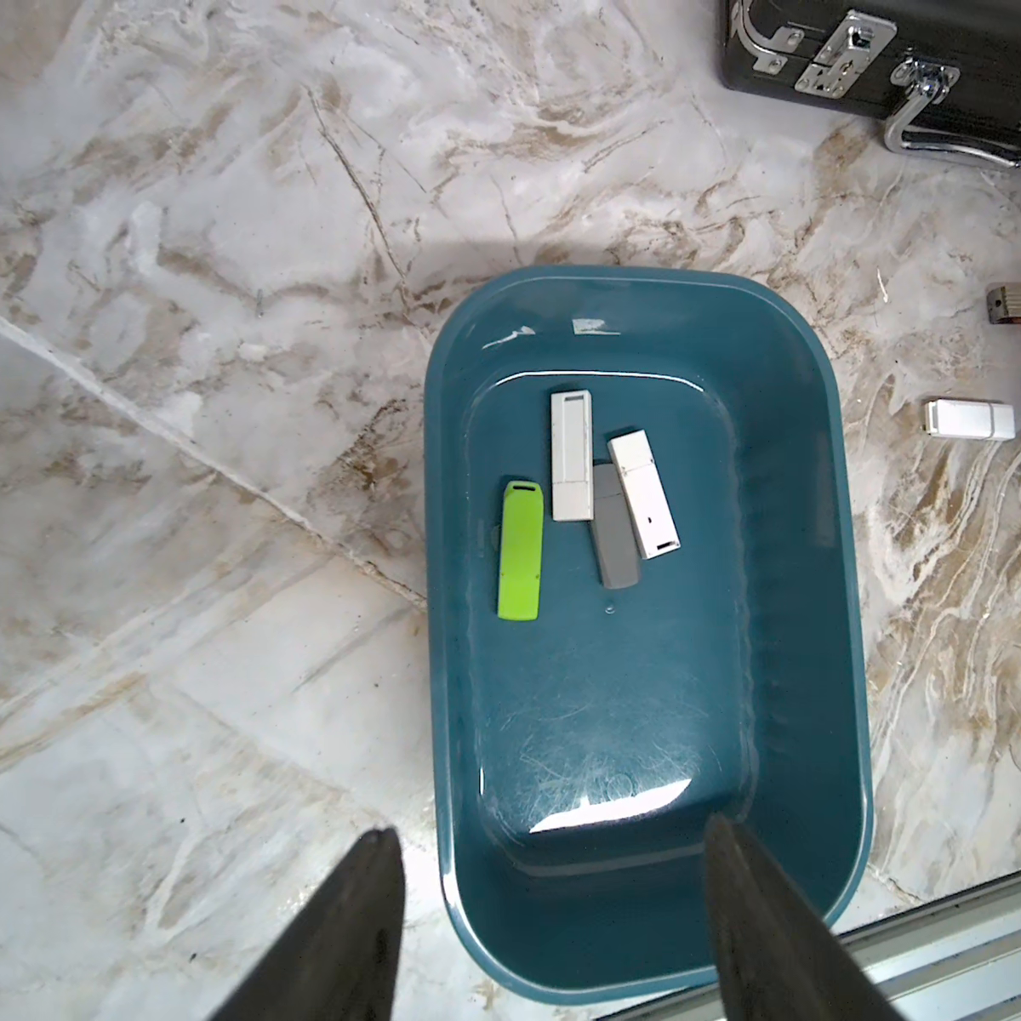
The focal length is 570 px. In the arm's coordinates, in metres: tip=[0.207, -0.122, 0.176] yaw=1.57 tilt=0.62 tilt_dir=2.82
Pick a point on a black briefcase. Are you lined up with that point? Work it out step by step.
Black briefcase: pixel (995, 82)
Going straight down, the gripper lands at: (478, 694)
Offset right in the picture ≈ 0.255 m
Offset up in the picture ≈ 0.283 m
Picture right, in the arm's axes = (cos(yaw), sin(yaw)) = (cos(1.57), sin(1.57)) = (0.001, 1.000)
Picture up, in the arm's axes = (-sin(yaw), cos(yaw)) = (-1.000, 0.001)
Move = offset right * picture right + offset up * picture up = 0.255 * (0.001, 1.000) + 0.283 * (-1.000, 0.001) = (-0.283, 0.255) m
New position = tip + move = (0.207, -0.122) + (-0.283, 0.255) = (-0.076, 0.133) m
Distance to move = sqrt((-0.283)^2 + 0.255^2) = 0.381 m
Lined up (within 0.02 m)? 0.381 >= 0.02, so no
